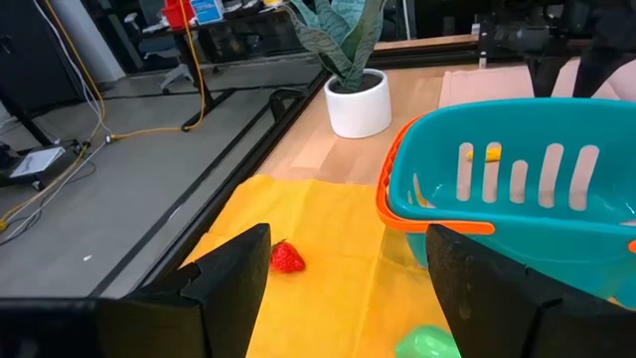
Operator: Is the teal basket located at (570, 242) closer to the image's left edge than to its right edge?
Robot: no
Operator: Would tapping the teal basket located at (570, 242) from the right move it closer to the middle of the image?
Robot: yes
